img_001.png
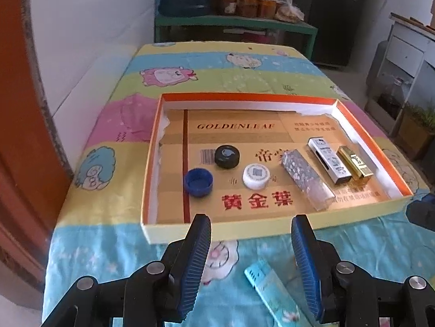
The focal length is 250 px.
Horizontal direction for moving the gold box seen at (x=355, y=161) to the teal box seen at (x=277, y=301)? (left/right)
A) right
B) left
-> B
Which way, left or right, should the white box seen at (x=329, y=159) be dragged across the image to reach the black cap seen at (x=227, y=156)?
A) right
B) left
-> B
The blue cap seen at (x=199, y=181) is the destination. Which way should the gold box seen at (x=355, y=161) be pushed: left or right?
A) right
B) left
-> B
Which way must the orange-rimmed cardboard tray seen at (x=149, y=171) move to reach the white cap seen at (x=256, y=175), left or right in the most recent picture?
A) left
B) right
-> B
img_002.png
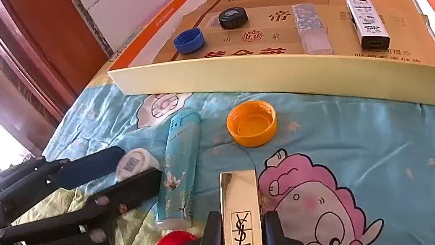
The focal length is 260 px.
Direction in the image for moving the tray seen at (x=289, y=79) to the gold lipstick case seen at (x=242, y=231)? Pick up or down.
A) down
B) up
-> A
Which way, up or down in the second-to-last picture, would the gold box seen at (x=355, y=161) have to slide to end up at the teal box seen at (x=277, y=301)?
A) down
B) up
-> A
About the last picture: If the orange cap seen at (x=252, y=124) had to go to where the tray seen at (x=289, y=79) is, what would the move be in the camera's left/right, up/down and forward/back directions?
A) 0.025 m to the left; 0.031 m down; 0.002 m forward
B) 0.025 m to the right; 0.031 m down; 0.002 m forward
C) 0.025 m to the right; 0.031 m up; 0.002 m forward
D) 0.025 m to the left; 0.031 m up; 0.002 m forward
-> C
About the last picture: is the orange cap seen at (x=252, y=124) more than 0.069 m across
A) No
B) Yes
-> A
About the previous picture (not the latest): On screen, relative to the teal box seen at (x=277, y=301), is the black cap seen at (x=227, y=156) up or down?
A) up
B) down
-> A
